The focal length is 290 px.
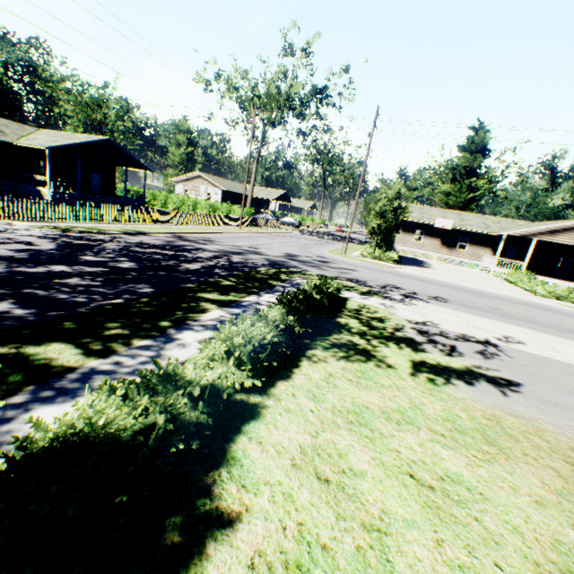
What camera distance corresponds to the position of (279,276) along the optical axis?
13.0m

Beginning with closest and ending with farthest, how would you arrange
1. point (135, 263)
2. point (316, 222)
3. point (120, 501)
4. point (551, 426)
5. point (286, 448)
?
point (120, 501), point (286, 448), point (551, 426), point (135, 263), point (316, 222)

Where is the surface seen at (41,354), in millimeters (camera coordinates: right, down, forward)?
(-4026, 1111, 4711)

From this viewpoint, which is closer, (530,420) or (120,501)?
(120,501)

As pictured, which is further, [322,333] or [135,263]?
[135,263]

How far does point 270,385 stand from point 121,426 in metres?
2.67

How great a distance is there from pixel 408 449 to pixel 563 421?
4.00 m

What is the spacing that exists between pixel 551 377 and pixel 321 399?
23.2ft

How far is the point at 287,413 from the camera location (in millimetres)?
4551

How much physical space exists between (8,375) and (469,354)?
33.4 feet

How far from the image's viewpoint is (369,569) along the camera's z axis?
268 cm

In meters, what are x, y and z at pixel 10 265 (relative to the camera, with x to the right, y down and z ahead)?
(-8.41, -0.67, 8.72)

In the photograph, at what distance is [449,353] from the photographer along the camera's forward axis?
8.07 metres

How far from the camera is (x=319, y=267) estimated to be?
1762 cm

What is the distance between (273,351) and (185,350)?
1.74 m

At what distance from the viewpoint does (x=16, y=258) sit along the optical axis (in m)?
9.36

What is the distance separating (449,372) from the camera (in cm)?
693

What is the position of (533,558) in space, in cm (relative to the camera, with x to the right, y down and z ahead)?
(261, 288, 305)

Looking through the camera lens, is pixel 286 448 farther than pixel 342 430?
No

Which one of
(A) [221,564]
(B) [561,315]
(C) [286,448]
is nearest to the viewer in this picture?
(A) [221,564]

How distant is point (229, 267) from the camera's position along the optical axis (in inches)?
532

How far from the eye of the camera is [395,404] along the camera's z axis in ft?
17.4

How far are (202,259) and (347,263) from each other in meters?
11.6
